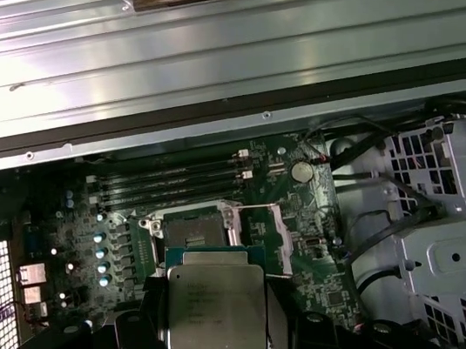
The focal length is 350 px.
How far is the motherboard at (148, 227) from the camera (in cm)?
33.9
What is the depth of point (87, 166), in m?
0.343
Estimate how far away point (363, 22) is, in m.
0.376
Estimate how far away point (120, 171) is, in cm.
34.2
